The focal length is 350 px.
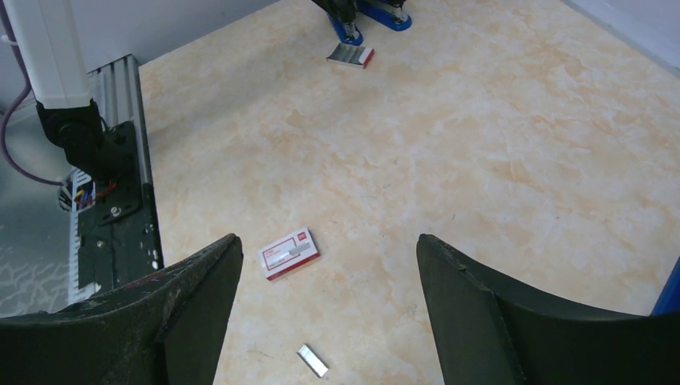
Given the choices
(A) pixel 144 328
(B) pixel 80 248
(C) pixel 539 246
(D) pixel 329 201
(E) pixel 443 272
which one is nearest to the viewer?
(A) pixel 144 328

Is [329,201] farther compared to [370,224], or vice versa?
[329,201]

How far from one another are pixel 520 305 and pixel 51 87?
529mm

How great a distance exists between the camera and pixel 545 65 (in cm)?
48.6

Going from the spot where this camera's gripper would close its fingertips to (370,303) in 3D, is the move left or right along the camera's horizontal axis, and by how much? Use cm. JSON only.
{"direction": "right", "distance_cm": 3.8}

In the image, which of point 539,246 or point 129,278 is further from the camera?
point 129,278

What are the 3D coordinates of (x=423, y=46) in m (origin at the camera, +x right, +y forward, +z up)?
(0.134, 0.553, 0.237)

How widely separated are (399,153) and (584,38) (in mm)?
323

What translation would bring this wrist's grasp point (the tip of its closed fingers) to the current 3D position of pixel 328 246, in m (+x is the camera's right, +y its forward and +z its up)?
(-0.010, 0.274, -0.042)

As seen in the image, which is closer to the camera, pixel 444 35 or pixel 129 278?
pixel 129 278

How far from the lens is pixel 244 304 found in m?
0.41

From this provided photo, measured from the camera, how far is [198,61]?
663 millimetres

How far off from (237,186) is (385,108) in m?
0.24

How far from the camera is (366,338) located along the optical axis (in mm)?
363

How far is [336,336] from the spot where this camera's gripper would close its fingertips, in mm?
258

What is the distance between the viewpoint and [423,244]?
0.14m

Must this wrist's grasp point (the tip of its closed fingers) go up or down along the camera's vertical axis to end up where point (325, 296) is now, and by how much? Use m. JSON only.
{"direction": "down", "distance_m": 0.095}

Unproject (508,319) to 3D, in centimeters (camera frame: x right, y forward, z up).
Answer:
(3.6, 7.3, -2.6)

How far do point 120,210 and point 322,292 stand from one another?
33.4 centimetres

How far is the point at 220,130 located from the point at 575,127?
50.6 cm

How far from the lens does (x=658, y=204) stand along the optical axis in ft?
1.20

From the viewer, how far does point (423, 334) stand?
1.162 ft

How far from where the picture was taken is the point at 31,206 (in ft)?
1.83

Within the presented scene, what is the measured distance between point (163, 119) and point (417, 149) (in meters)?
0.44

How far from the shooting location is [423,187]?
435 millimetres

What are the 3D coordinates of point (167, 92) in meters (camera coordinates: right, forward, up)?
(-0.318, 0.636, 0.189)

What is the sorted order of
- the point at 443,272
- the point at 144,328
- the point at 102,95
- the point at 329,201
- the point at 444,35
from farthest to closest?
the point at 102,95 → the point at 444,35 → the point at 329,201 → the point at 443,272 → the point at 144,328
